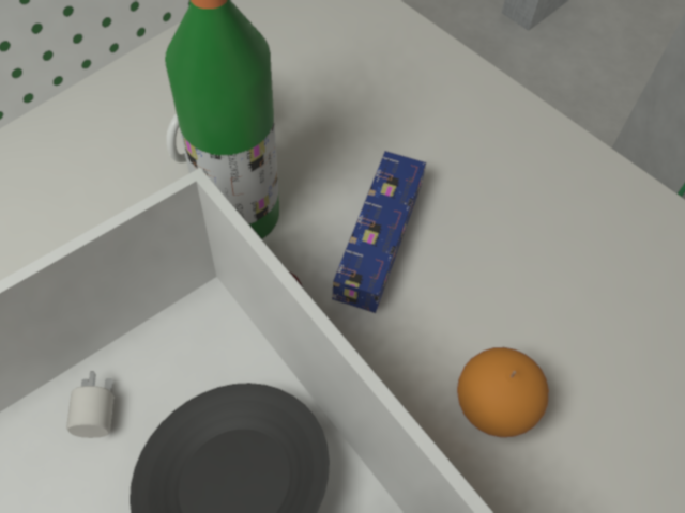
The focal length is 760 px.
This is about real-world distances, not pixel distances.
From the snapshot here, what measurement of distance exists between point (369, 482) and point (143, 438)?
0.211 metres

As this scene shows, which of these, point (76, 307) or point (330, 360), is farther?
point (76, 307)

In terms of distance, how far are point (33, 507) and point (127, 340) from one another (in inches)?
6.78

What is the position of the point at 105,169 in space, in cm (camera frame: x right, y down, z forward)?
(-26.9, -9.9, 85.2)

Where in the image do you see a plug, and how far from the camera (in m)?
(91, 408), 0.665 m

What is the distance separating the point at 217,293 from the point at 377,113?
0.988 ft

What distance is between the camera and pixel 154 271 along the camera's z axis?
2.295ft

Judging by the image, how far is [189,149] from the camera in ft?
2.253

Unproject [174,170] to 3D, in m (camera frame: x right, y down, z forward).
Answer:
(-0.190, -0.098, 0.855)

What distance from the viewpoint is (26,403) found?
2.314ft

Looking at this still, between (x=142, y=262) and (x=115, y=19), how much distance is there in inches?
14.72

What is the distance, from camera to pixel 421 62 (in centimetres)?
95.5

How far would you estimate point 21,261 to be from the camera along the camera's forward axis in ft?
2.581

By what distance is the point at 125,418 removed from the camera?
0.702 meters

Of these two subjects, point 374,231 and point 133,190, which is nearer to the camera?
point 374,231

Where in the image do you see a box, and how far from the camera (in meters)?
(378,232), 0.773 meters

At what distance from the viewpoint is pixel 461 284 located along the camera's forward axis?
2.602 ft

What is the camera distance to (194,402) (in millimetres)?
700

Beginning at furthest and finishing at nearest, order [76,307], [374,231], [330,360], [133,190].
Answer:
[133,190], [374,231], [76,307], [330,360]
